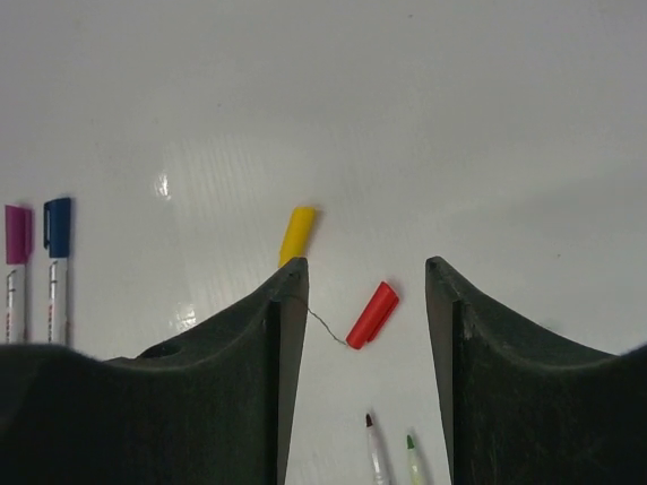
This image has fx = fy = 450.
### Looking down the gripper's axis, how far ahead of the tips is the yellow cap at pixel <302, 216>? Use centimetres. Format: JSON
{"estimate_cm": 8.6}

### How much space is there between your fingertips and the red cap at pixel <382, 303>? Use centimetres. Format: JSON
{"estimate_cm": 10.9}

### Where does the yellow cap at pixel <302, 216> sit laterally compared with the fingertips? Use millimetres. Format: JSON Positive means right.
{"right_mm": -39}

